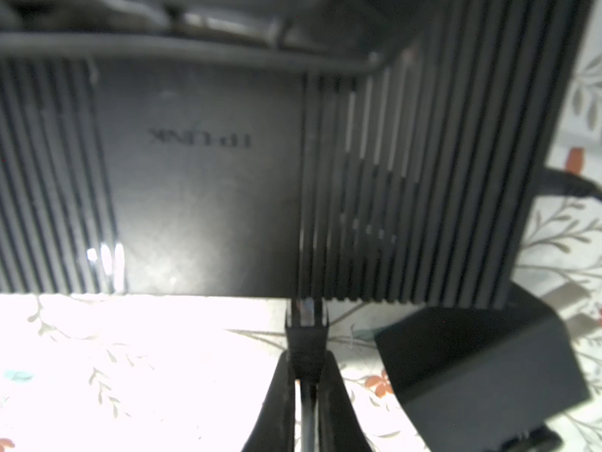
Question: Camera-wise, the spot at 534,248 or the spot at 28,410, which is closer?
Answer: That would be the spot at 534,248.

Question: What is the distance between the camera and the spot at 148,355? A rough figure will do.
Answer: I'd estimate 10 cm.

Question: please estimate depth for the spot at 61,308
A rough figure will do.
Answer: About 9 cm.

